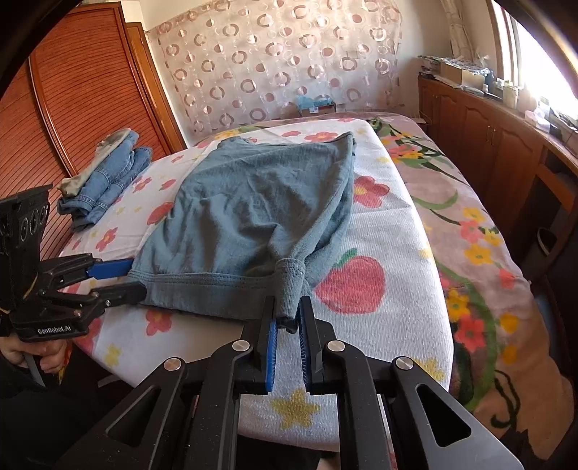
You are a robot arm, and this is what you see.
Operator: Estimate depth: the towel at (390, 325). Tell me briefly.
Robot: Looking through the camera, the towel at (390, 325) is about 0.131 m away.
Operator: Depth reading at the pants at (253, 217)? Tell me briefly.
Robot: The depth of the pants at (253, 217) is 0.217 m.
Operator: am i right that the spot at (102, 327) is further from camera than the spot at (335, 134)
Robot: No
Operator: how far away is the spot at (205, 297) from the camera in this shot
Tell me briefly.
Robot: The spot at (205, 297) sits 0.168 m from the camera.
